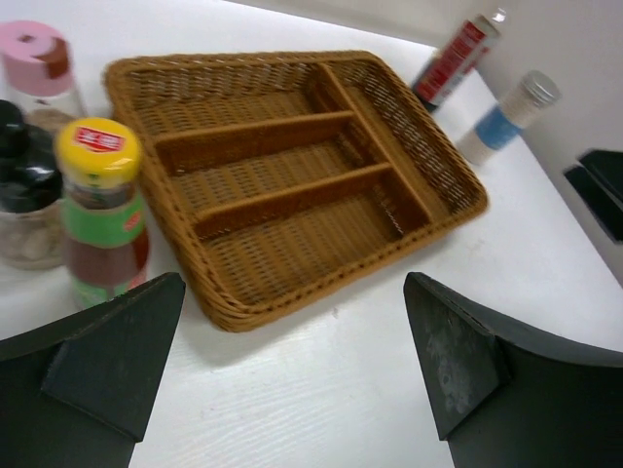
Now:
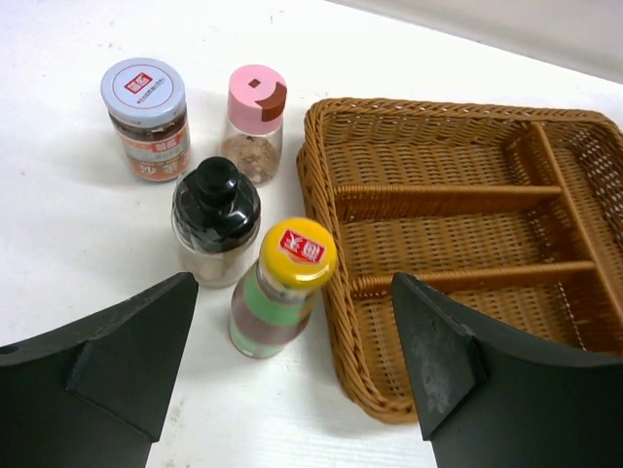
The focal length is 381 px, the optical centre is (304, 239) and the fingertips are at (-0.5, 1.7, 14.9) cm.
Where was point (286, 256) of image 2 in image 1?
[84, 149]
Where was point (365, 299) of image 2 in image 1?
[214, 239]
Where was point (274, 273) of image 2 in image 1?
[76, 167]
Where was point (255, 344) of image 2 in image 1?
[102, 289]
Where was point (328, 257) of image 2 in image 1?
[130, 147]
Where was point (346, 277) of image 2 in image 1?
[183, 215]
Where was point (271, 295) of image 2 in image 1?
[87, 203]
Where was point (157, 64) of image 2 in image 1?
out of view
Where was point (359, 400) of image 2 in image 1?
[225, 315]
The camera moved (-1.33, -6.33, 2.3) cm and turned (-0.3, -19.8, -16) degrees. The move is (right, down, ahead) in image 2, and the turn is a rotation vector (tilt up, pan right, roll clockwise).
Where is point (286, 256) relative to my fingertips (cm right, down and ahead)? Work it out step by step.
In image 1: (84, 149)
Lens distortion: small
Without the rotation = (84, 149) rotated by (0.3, 19.8, 16) degrees = (262, 123)
Disparity in y = 123 - 256 = -133 px
Pixels from centre = 123 - 239 = -116 px
Depth = (focal length * move down - pixels from centre * move ahead) / disparity = (381 * (-6.33) - (-116) * 2.3) / (-133) = (-2411.73 - (-266.8)) / (-133) = -2144.93 / (-133) = 16.1 cm
Right of the camera = (x - centre x) * depth / focal length = (286 - 304) * 16.1 / 381 = -0.8 cm
Down from the camera = (y - centre y) * depth / focal length = (256 - 239) * 16.1 / 381 = 0.7 cm
Offset = (right, down, depth) - fingertips = (-0.8, 0.7, 16.1) - (-0.5, 1.7, 14.9) = (-0.3, -1.0, 1.2) cm
Would the fingertips close on that exact spot? maybe
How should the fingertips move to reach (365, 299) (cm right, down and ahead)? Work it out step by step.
In image 1: (214, 239)
Lens distortion: small
Without the rotation = (214, 239) rotated by (0.3, 19.8, 16) degrees = (349, 231)
Disparity in y = 231 - 299 = -68 px
Pixels from centre = 231 - 239 = -8 px
Depth = (focal length * move down - pixels from centre * move ahead) / disparity = (381 * (-6.33) - (-8) * 2.3) / (-68) = (-2411.73 - (-18.4)) / (-68) = -2393.33 / (-68) = 35.2 cm
Right of the camera = (x - centre x) * depth / focal length = (365 - 304) * 35.2 / 381 = 5.6 cm
Down from the camera = (y - centre y) * depth / focal length = (299 - 239) * 35.2 / 381 = 5.5 cm
Offset = (right, down, depth) - fingertips = (5.6, 5.5, 35.2) - (-0.5, 1.7, 14.9) = (6.1, 3.8, 20.3) cm
Would the fingertips close on that exact spot? no
